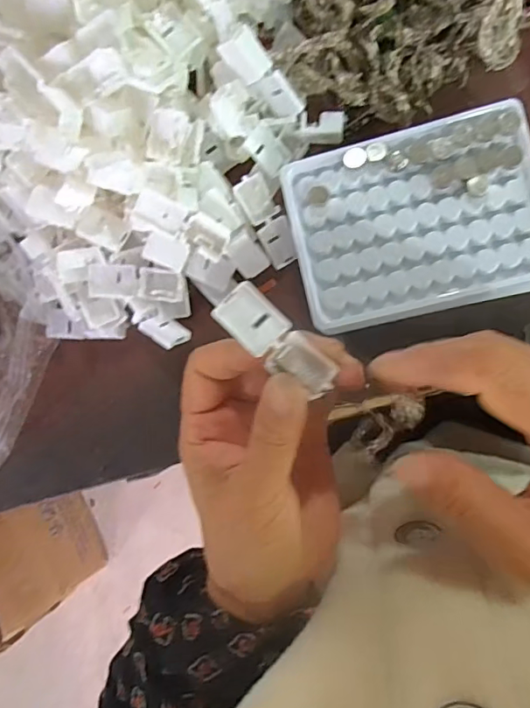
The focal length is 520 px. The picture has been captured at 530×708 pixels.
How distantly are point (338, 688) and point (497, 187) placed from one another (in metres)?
0.246

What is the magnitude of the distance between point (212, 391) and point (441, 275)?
13.5 cm

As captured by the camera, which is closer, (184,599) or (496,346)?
(496,346)

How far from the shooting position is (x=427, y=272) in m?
0.273

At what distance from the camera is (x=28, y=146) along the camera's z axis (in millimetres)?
271

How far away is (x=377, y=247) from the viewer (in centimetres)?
28.0

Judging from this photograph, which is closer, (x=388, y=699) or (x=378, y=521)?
(x=388, y=699)

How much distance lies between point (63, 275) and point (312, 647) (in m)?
0.236

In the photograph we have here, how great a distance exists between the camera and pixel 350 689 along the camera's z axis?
210mm

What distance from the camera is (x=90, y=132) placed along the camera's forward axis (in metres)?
0.277

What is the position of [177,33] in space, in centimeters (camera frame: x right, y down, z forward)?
(-4.7, -17.4, 27.9)

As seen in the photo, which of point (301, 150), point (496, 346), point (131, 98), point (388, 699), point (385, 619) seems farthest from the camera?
point (301, 150)

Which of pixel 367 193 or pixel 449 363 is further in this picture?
pixel 367 193

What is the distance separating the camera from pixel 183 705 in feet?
0.822

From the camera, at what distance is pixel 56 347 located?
1.119 ft

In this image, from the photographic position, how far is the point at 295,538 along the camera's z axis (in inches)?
9.01

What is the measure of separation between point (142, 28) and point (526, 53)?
21.8cm

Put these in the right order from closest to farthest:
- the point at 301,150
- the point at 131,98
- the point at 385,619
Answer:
the point at 385,619 < the point at 131,98 < the point at 301,150

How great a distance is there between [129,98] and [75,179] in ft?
0.177

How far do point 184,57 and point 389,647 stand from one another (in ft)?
1.007

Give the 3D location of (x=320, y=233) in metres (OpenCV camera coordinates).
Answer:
(0.031, -0.067, 0.286)

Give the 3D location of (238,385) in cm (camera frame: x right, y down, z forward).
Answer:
(-1.3, 1.5, 25.0)

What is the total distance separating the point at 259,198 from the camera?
304 mm
